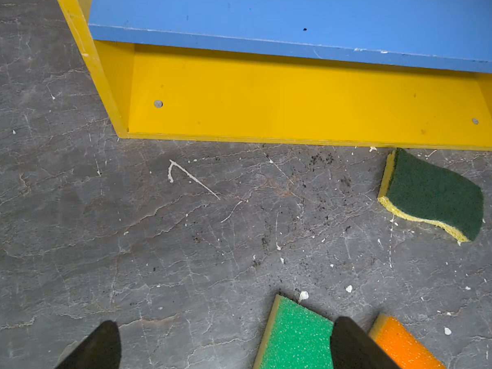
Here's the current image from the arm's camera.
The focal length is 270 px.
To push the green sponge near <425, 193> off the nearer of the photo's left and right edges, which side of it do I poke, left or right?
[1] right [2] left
2
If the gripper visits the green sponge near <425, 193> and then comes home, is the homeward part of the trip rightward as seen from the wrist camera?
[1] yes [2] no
2
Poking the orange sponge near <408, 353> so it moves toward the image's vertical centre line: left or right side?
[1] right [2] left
1
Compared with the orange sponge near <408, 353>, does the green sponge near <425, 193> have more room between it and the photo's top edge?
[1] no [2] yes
1
